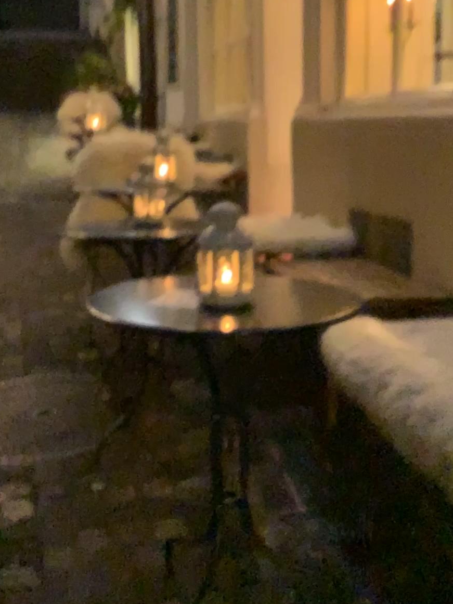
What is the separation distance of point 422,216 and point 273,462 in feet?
2.90

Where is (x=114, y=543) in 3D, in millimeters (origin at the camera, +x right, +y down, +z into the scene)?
(-289, 616, 2189)

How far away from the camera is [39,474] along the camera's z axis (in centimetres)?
252

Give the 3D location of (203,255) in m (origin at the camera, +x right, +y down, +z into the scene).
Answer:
(-0.04, -0.09, 1.64)

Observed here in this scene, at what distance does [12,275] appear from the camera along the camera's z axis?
428cm

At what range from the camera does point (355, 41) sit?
3512 millimetres

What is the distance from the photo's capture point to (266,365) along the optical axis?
10.4 ft

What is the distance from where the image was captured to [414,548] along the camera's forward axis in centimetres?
212

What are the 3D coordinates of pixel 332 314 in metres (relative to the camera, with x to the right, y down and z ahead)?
(0.20, 0.02, 1.58)

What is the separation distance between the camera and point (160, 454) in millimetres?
2634

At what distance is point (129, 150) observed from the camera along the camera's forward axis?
3.51 meters

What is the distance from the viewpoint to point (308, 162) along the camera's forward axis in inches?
143

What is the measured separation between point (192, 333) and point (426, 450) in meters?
0.59

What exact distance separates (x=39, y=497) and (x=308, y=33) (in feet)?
7.72

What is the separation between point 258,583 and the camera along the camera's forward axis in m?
2.00

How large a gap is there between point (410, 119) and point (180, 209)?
31.5 inches
